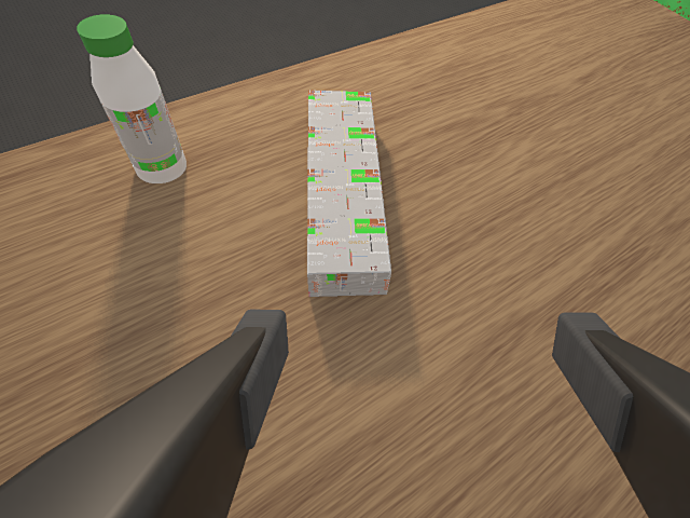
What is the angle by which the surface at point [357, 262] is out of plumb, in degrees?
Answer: About 90 degrees
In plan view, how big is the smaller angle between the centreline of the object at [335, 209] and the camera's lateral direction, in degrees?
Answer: About 88 degrees
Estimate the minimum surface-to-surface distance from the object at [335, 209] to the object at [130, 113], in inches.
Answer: About 4.4 in
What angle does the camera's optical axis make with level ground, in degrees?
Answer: About 56 degrees
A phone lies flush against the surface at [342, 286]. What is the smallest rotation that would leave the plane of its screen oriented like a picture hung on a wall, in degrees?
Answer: About 0 degrees
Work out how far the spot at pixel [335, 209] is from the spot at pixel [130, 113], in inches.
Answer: About 6.6 in
